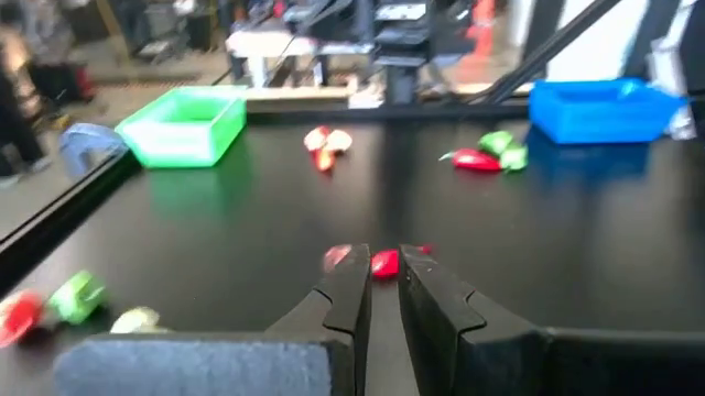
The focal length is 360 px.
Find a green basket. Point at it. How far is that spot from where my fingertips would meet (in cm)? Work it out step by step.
Where the fingertips would meet: at (387, 263), depth ~ 11.0 cm
Green basket: at (180, 133), depth ~ 41.3 cm
Ahead = object depth - fingertip depth = 41.3 - 11.0 = 30.3 cm
Right of the fingertips ~ -21.3 cm
Down from the fingertips ~ -9.8 cm
Total distance = sqrt(ahead**2 + right**2 + down**2) = sqrt(30.3**2 + (-21.3)**2 + (-9.8)**2) = 38.3 cm
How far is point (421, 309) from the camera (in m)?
0.080
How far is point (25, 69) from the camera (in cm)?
317.6
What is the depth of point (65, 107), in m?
3.350
